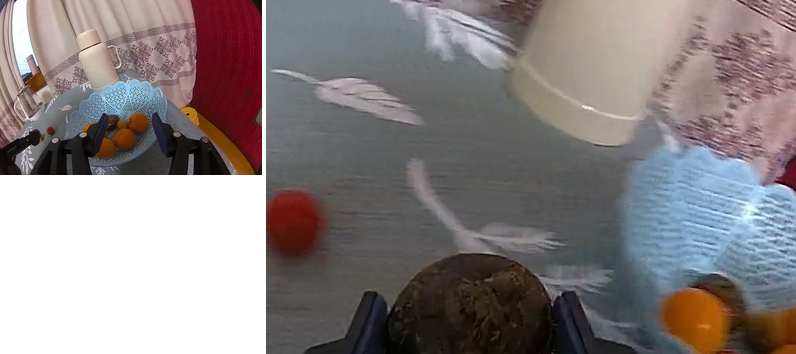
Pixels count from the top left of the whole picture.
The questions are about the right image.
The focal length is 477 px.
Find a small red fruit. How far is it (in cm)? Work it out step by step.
Location: (291, 221)
Edge pixels: (292, 190), (292, 259)
Size in the image = 259 - 190 = 69 px
True size ~ 3.1 cm
Depth = focal length * true size / size in the image = 477 * 3.1 / 69 = 21.4 cm
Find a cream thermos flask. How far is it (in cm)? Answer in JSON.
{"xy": [619, 4], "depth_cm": 32.3}
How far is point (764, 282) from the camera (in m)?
0.287
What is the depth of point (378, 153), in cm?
28.1
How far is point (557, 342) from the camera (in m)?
0.110
